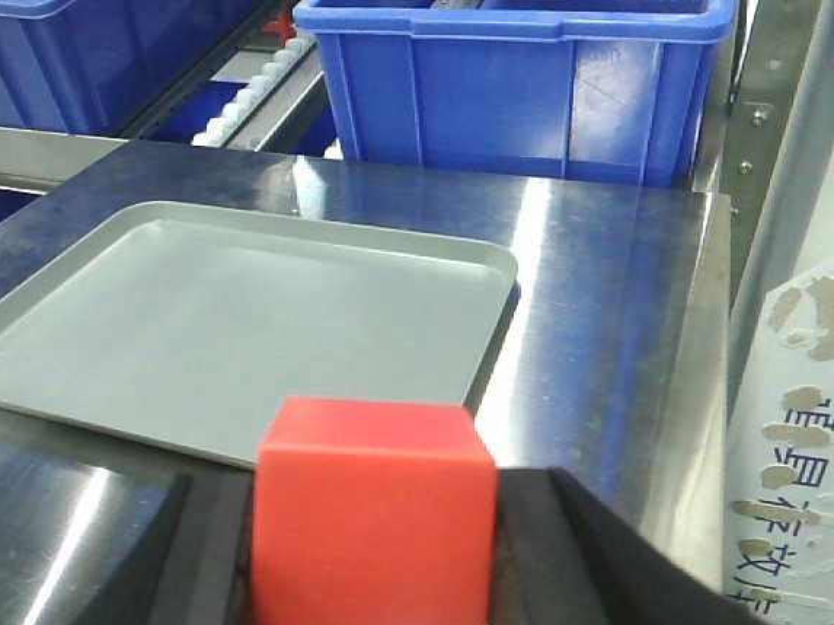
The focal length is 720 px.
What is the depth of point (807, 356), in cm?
84.6
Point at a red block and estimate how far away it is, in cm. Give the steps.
Pixel: (373, 538)
Edges: (253, 535), (492, 546)
Span in pixels = √((492 - 253)² + (546 - 535)²) = 239 px
Real span ≈ 3.4 cm
Distance = focal length · real span / span in pixels = 720 · 3.4 / 239 = 10.2 cm
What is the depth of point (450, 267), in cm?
53.8
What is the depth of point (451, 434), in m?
0.114
